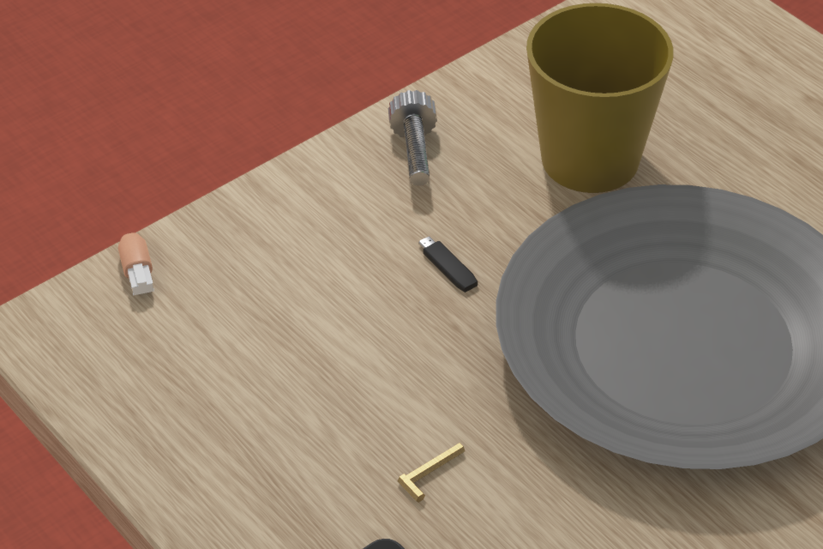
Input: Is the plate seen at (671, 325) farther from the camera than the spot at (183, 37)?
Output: no
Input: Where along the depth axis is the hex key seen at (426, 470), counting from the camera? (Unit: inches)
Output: approx. 37.1in
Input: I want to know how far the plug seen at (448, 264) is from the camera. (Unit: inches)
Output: approx. 41.0in
